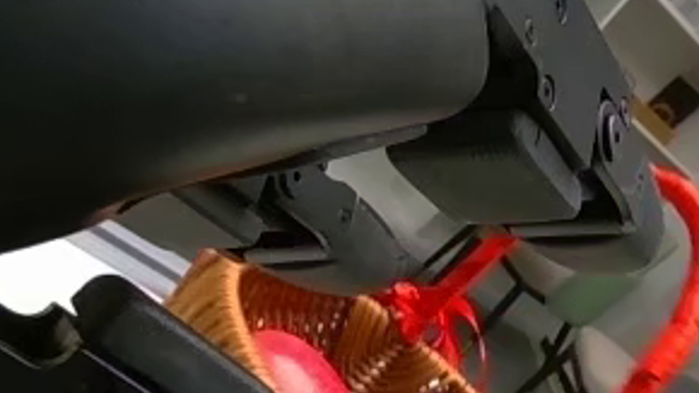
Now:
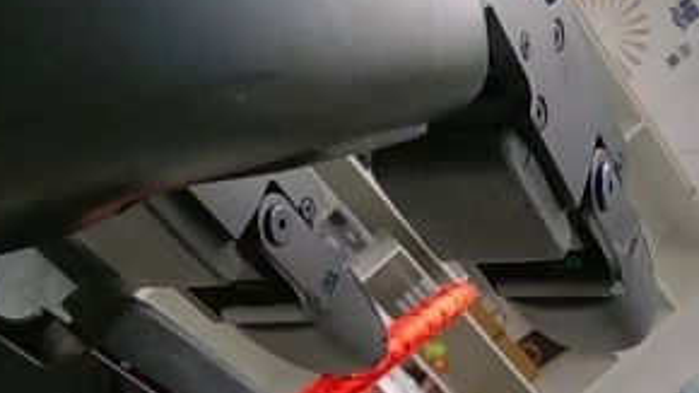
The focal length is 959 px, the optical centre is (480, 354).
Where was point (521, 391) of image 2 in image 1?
[657, 154]
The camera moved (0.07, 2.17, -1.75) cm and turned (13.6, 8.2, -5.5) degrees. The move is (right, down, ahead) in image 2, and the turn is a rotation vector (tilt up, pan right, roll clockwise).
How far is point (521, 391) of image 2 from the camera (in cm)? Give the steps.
Match in image 1: (657, 154)
Lens distortion: small
Without the rotation = (657, 154) rotated by (-13.6, -8.2, 5.5) degrees = (522, 397)
Shift in y = 397 − 391 = 6 px, too small to triangulate
Estimated depth ≈ 419.8 cm
